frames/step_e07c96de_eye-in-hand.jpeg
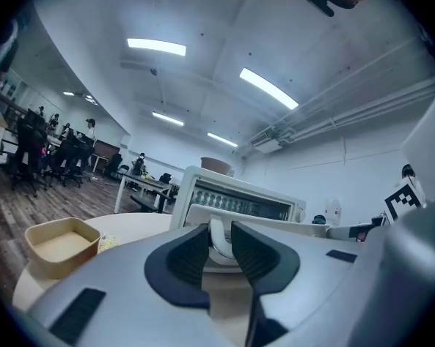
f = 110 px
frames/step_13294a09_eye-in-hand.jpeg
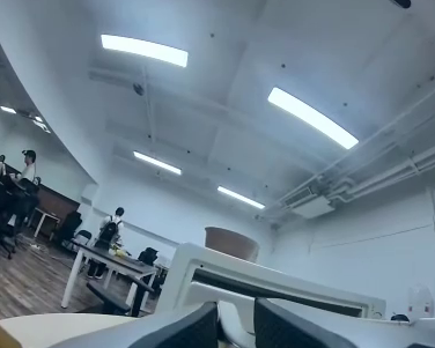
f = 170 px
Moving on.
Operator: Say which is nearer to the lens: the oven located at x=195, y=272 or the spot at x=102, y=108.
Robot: the oven located at x=195, y=272
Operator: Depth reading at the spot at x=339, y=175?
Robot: 2.75 m
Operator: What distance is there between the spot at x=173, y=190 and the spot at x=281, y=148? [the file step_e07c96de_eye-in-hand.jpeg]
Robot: 4.16 m
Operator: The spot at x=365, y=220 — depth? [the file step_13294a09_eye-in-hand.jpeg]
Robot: 2.34 m
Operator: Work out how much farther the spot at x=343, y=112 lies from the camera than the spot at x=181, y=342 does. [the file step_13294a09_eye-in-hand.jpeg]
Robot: 2.21 m
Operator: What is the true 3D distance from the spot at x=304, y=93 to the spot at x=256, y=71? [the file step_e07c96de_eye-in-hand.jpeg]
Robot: 1.20 m
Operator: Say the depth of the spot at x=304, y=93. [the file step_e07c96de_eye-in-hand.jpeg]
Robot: 1.78 m
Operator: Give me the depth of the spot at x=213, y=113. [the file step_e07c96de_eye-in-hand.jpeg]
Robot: 3.34 m
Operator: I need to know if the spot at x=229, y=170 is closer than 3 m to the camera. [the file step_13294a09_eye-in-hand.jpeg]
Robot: no
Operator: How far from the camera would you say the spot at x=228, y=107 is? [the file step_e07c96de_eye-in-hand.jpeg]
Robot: 2.97 m
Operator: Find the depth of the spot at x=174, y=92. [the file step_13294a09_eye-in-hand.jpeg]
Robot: 2.96 m
